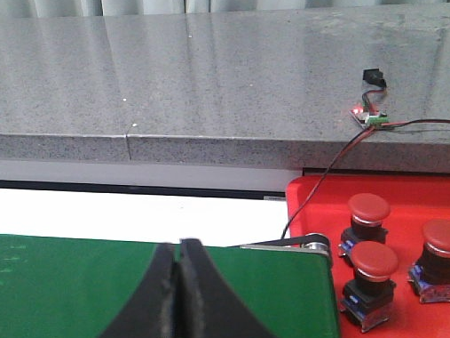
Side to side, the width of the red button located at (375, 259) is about 3.5 cm.
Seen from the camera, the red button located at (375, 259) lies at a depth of 36.5 cm.
